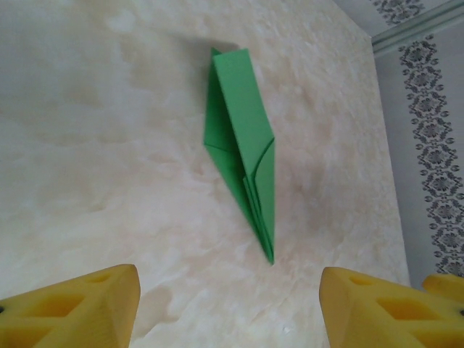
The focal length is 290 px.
Tell me the gap between the fingertips and the green paper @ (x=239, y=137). I need it in cm. No need to be exact. Return JSON.
Answer: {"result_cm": 15}
